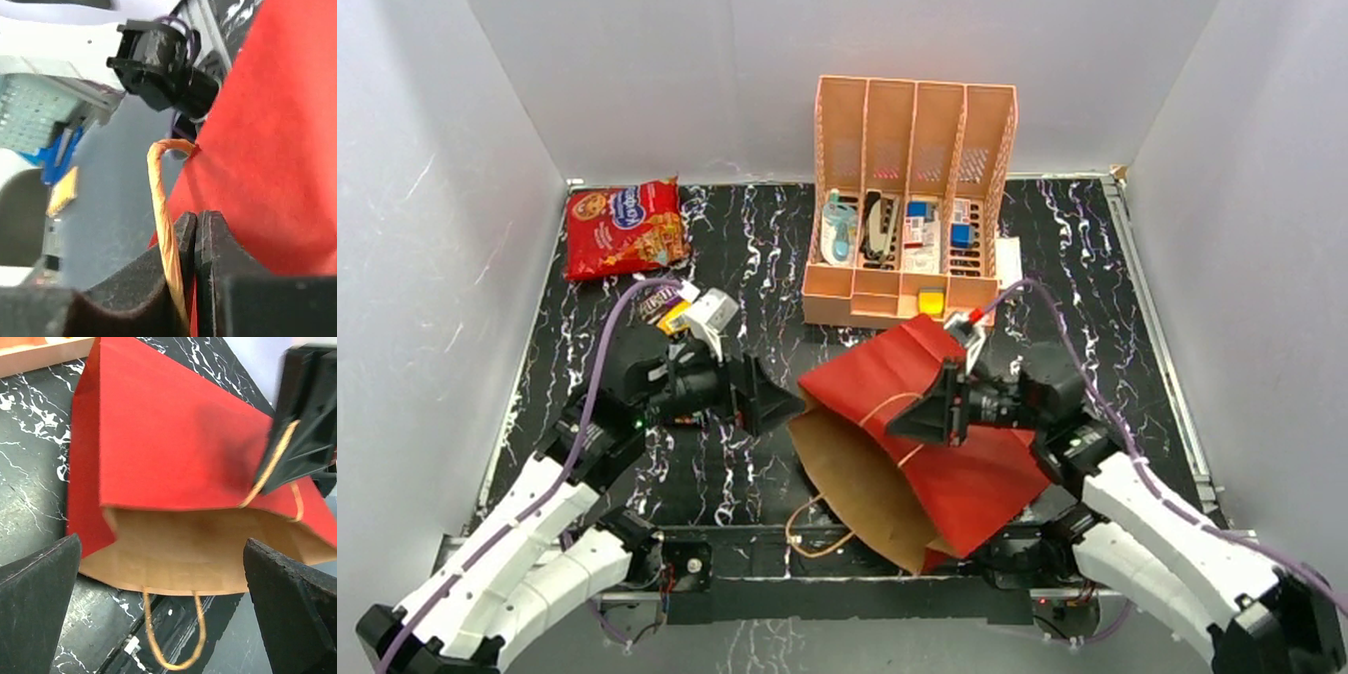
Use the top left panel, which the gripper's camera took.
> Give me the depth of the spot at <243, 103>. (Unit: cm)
That's 18.0 cm.
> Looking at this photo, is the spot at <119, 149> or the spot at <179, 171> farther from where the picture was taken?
Probably the spot at <119, 149>.
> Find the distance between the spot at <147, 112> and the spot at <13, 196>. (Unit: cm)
Straight line: 71.1 cm.
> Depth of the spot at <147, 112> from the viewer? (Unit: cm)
Estimated at 72.5 cm.
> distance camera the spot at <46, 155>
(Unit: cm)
Maybe 98.9 cm.
